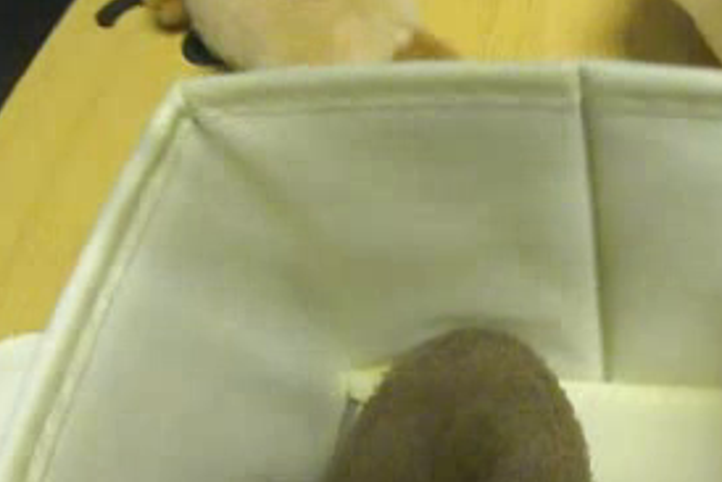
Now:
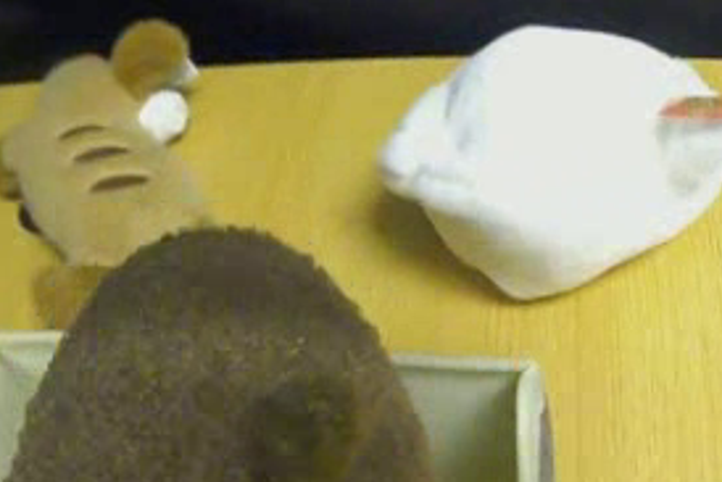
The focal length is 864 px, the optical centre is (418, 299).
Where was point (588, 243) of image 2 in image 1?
out of view
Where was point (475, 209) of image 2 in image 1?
out of view
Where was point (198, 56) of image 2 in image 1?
out of view
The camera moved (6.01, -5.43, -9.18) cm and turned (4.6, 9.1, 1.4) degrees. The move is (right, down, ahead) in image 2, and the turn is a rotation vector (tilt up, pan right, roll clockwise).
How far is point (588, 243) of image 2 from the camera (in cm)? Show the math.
Same point in image 1: out of view, so can't triangulate
Depth by eye ≈ 40.8 cm
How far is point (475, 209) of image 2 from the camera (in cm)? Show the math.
Same point in image 1: out of view, so can't triangulate
Depth by eye ≈ 39.8 cm
